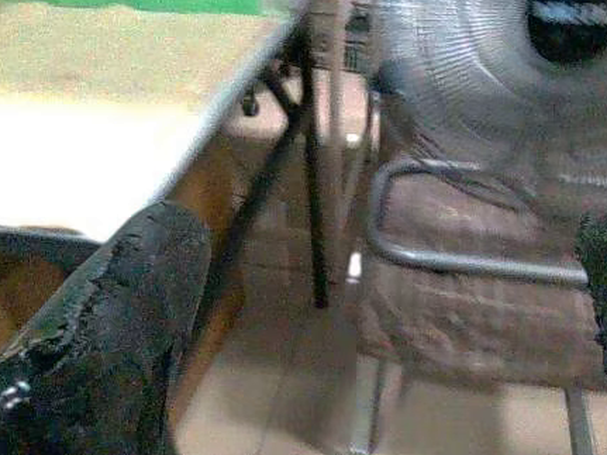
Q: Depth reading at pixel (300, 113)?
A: approx. 76.5 centimeters
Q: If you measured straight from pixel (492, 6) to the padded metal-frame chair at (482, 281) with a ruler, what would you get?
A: approx. 31.0 centimeters
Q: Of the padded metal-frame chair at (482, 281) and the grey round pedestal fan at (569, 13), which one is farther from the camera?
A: the padded metal-frame chair
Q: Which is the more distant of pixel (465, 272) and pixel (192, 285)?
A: pixel (465, 272)
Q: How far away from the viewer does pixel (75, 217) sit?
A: approx. 31.2 centimeters
